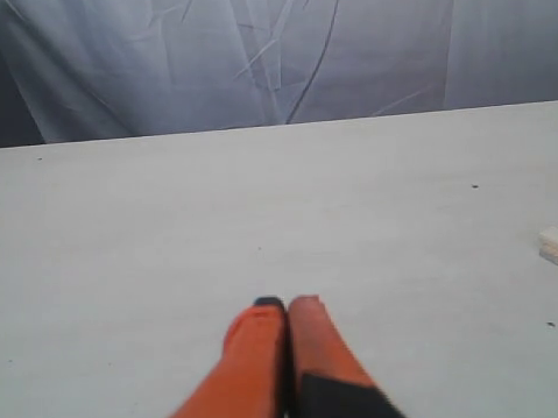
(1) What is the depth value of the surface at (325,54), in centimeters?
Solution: 80.4
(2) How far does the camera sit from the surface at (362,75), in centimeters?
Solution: 82.3
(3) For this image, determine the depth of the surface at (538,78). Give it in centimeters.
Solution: 83.9
